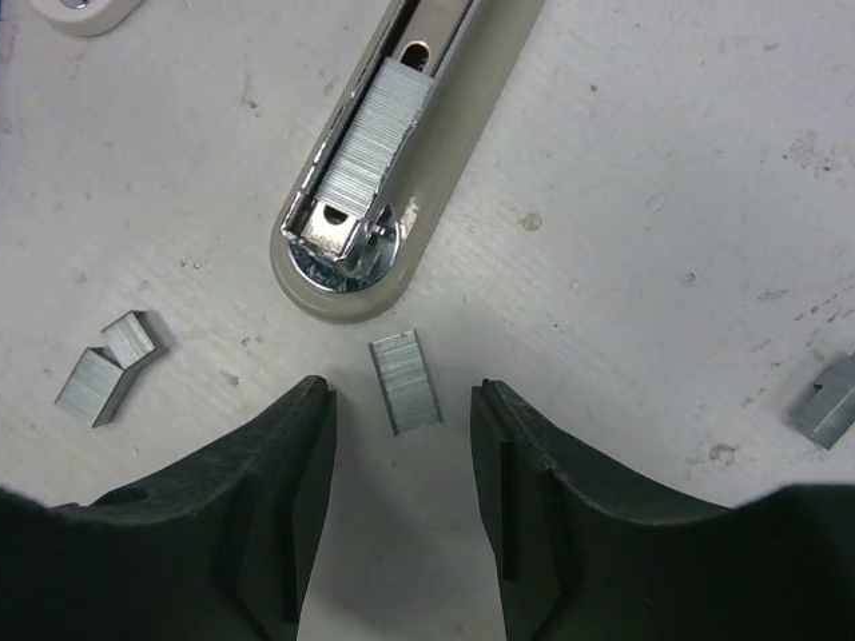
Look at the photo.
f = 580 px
<question>Quick one: is the loose strip at (404, 382) under 3 cm wide?
[1] Yes [2] No</question>
<answer>1</answer>
<question>What depth does the camera see the silvery staple strip at (377, 134) at?
[1] 13 cm [2] 8 cm</question>
<answer>1</answer>
<question>How far off is the cream stapler at (346, 287) from whoever took this picture?
[1] 7 cm [2] 15 cm</question>
<answer>2</answer>
